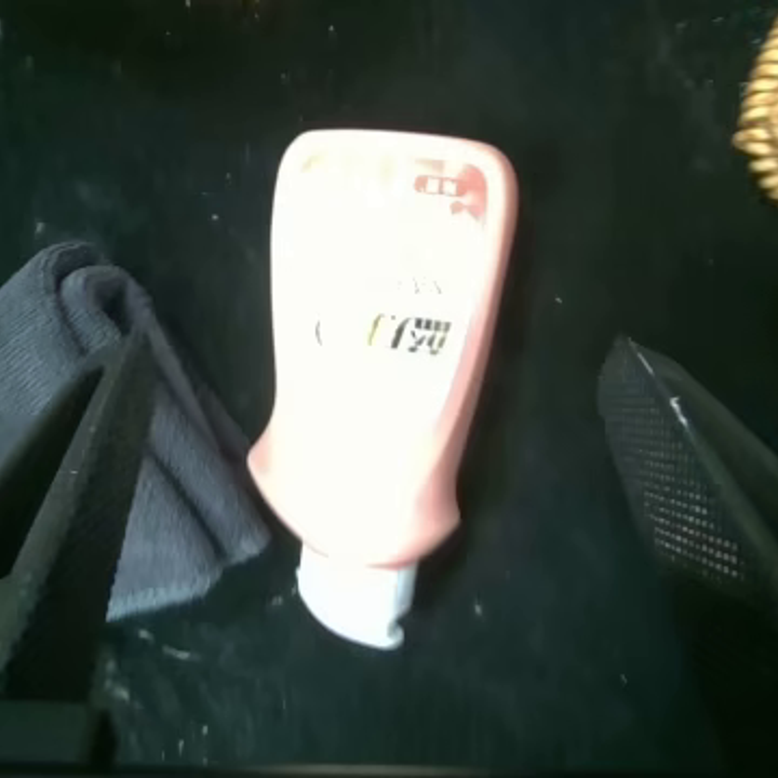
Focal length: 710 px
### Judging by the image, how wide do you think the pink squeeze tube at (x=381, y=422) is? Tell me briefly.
About 4.5 centimetres.

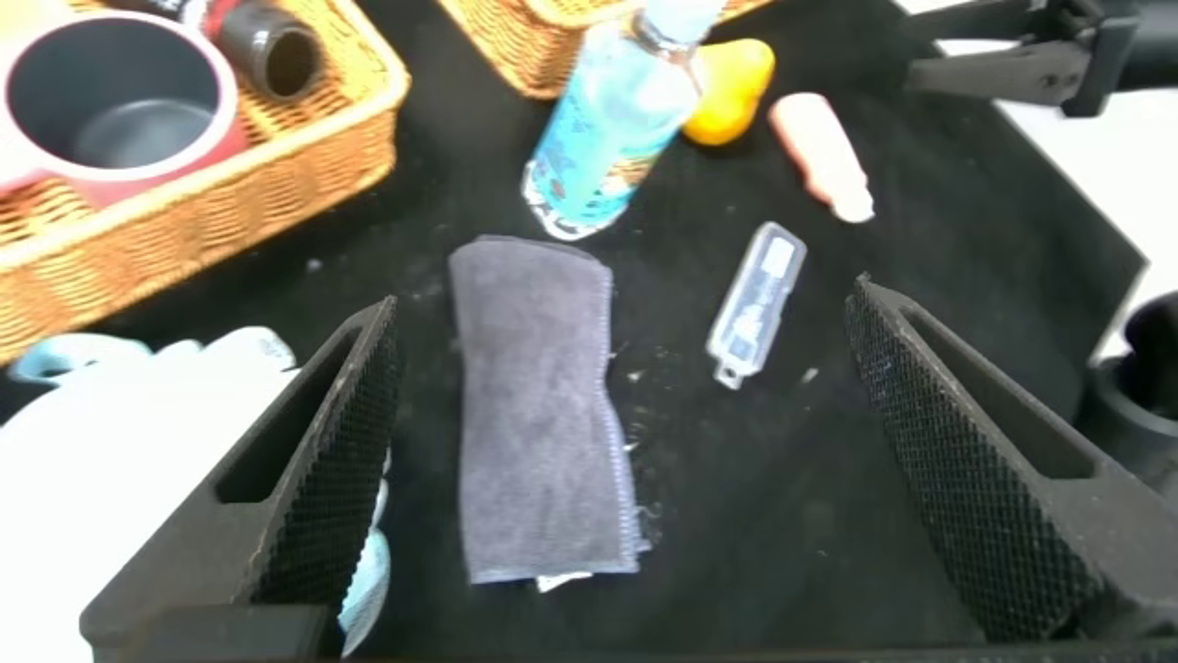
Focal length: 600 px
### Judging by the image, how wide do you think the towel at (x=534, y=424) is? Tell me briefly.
About 7.9 centimetres.

